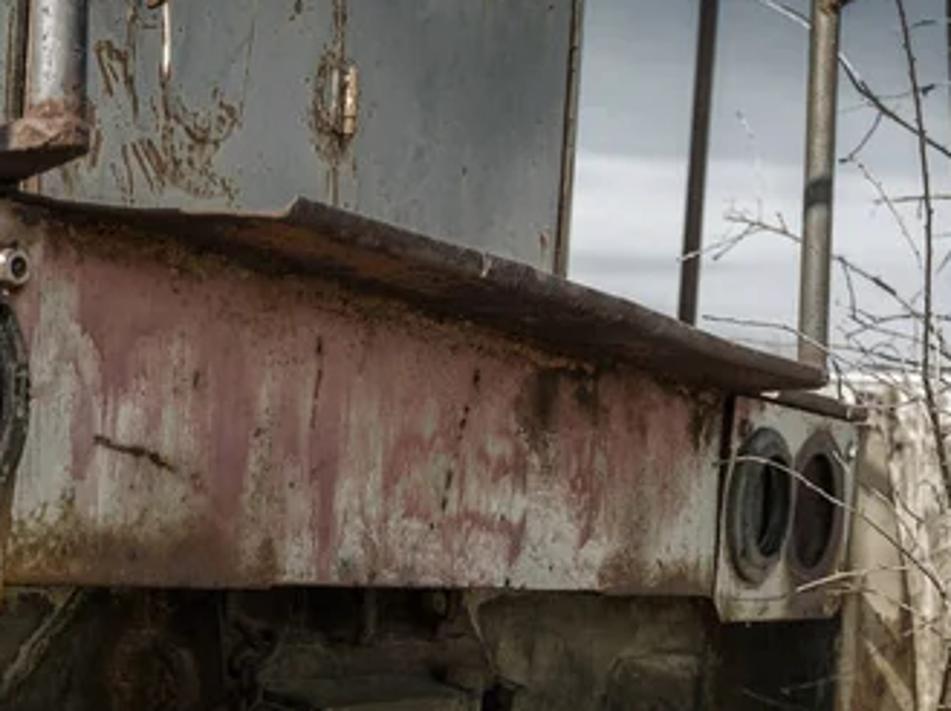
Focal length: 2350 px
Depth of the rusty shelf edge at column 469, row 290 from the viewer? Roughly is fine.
It's 1.8 meters away.
